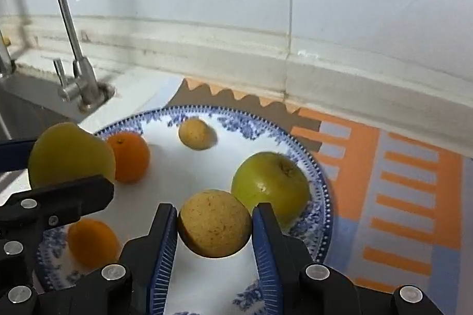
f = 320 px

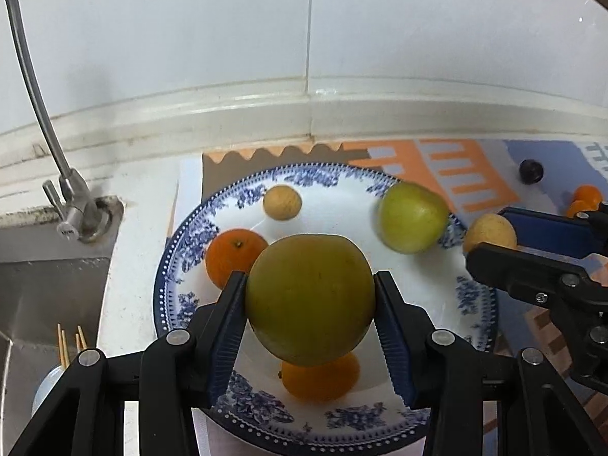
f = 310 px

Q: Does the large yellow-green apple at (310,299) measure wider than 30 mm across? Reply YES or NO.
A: YES
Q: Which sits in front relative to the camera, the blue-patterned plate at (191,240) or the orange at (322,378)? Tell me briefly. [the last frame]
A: The orange sits closer.
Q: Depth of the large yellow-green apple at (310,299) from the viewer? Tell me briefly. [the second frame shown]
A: It's 90 mm away.
